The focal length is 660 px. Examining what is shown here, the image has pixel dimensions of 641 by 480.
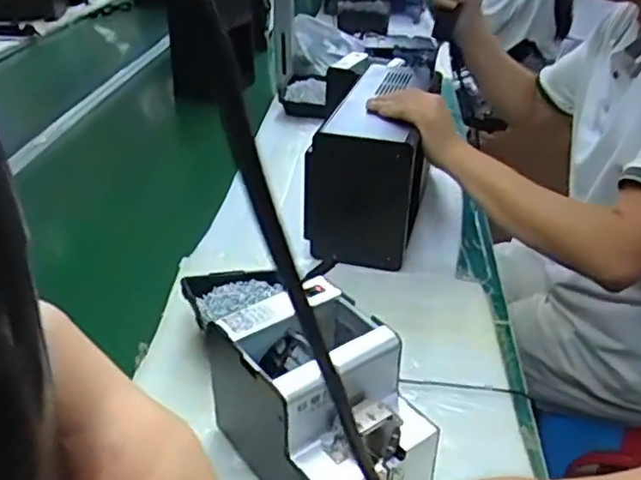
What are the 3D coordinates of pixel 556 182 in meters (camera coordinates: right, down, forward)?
(0.513, -0.126, 1.436)

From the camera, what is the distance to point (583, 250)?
81.4 cm

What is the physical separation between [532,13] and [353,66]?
57.8cm

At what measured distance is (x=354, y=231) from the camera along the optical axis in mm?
961

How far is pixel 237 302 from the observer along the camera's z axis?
77.8cm

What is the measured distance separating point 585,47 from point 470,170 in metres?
0.34

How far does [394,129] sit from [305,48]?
3.152 feet

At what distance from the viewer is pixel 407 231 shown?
3.026ft

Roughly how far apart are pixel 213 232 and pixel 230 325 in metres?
0.46

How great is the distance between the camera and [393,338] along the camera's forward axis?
57.7 centimetres

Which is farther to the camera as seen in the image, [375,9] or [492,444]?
[375,9]

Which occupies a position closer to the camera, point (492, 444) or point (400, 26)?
point (492, 444)

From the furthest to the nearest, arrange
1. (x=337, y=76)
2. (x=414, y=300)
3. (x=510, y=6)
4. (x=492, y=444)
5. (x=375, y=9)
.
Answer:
(x=375, y=9), (x=510, y=6), (x=337, y=76), (x=414, y=300), (x=492, y=444)

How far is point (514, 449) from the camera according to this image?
68.7cm

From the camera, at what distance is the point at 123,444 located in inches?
5.54

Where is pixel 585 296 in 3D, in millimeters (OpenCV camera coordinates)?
(413, 88, 1027)

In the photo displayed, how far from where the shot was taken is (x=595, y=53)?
97.5 centimetres

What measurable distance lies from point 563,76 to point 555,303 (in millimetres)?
378

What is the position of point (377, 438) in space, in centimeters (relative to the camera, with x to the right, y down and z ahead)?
(4.8, 16.7, 55.6)

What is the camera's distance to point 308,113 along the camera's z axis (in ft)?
4.80

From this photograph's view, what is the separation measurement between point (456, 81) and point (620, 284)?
937mm

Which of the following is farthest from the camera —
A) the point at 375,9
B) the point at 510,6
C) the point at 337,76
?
the point at 375,9

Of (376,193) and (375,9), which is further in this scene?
(375,9)
